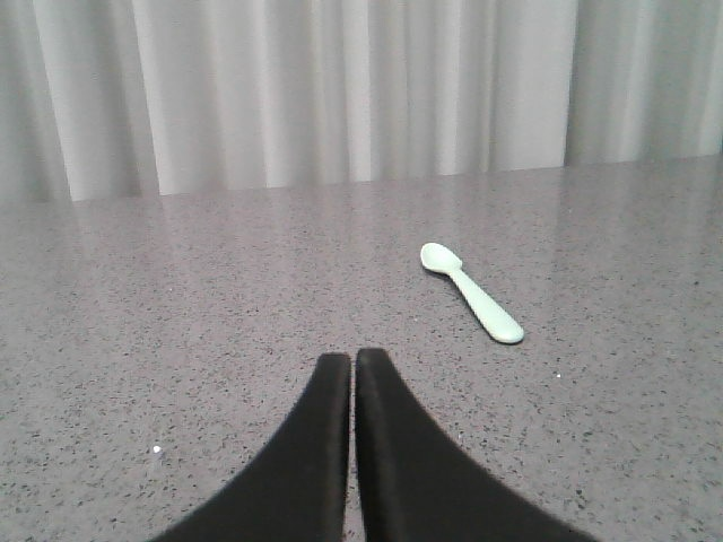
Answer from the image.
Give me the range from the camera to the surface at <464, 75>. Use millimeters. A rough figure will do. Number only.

761

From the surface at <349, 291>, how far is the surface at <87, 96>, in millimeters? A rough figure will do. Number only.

499

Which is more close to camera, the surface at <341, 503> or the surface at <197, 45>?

surface at <341, 503>

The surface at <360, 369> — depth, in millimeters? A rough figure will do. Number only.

106

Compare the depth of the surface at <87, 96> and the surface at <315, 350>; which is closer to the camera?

surface at <315, 350>

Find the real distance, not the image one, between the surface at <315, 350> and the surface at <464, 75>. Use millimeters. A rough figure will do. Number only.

525

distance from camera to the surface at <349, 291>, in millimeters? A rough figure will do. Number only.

454

